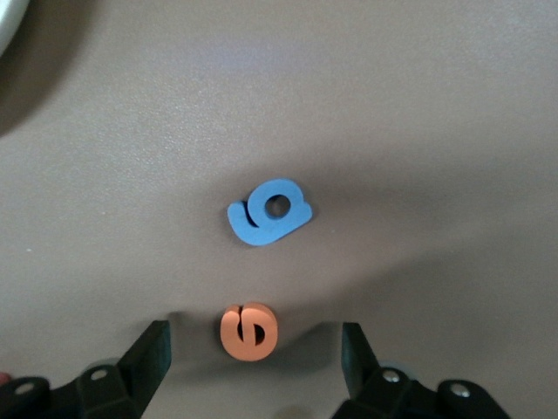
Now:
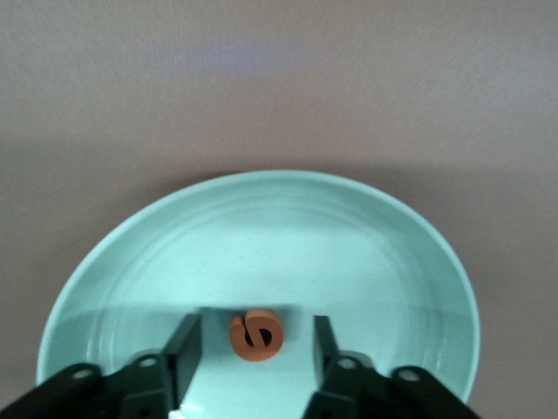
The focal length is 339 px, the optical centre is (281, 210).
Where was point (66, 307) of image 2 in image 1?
out of view
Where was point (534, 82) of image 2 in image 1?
out of view
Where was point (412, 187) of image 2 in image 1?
out of view
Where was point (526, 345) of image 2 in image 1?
out of view
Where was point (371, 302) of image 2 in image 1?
out of view
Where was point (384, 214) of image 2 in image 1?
out of view
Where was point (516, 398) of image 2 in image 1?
out of view
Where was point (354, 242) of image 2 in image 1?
out of view
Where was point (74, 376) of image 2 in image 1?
on the gripper
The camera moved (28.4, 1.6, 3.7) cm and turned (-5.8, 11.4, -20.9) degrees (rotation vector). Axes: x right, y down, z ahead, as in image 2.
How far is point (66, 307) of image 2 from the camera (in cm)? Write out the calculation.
Same point in image 1: out of view, so can't triangulate
Depth by eye: about 13.1 cm
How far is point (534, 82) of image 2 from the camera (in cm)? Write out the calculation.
Same point in image 1: out of view, so can't triangulate
Depth by eye: about 16.0 cm
